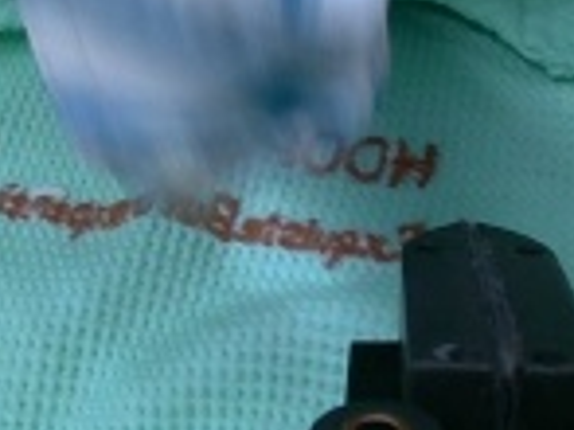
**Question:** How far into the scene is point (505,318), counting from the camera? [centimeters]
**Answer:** 7.7 cm.

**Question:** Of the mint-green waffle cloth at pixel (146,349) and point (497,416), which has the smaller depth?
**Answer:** Point (497,416).

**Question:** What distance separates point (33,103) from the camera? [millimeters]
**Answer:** Roughly 163 mm from the viewpoint.

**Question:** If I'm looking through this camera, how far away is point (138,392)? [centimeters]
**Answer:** Close to 13.3 cm.

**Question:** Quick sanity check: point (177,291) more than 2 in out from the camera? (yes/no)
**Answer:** Yes.

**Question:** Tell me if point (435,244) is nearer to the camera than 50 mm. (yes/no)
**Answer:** No.

